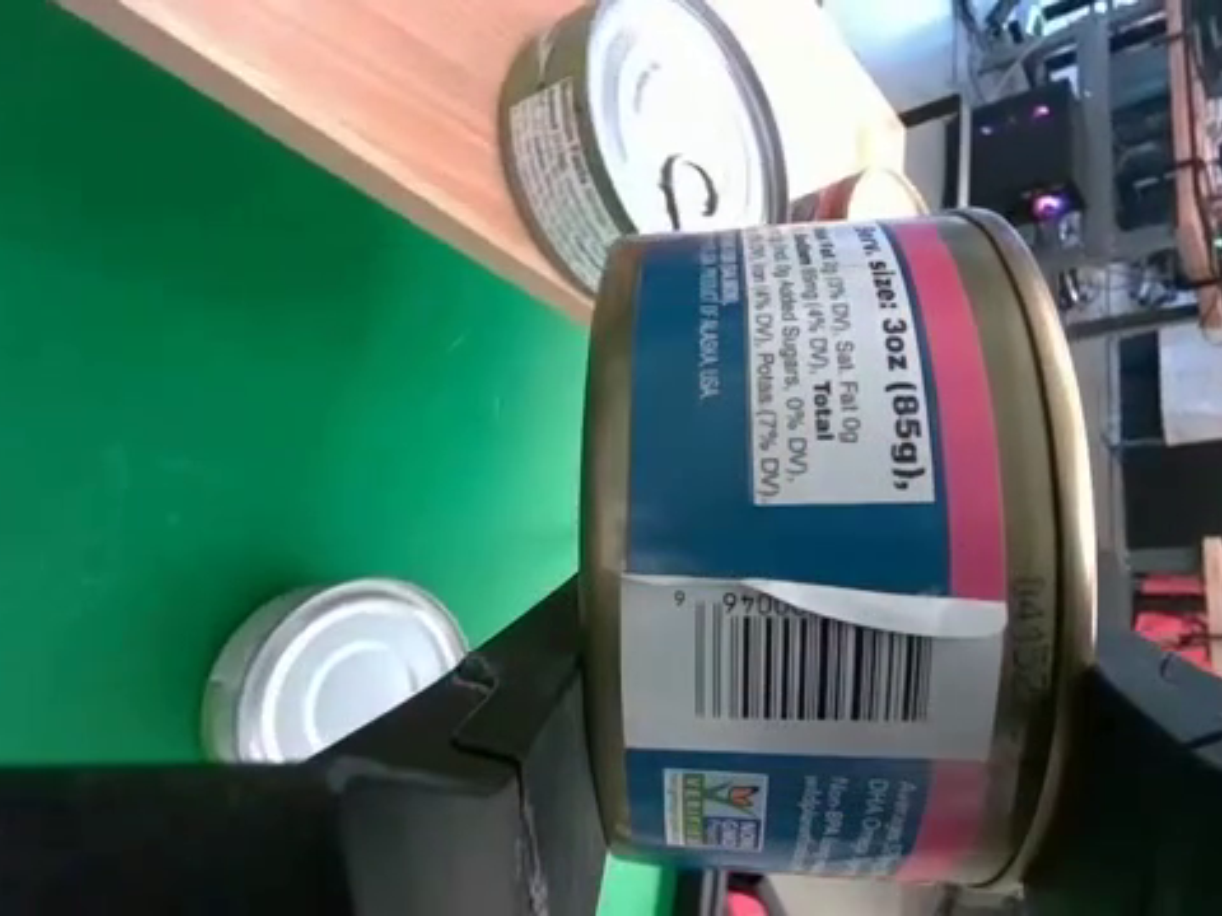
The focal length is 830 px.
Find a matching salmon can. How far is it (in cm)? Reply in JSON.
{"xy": [838, 517], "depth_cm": 7.7}
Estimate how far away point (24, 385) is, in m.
0.243
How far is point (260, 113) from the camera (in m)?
0.166
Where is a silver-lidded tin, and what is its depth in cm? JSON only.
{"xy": [640, 128], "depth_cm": 20.9}
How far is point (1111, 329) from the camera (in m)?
3.461
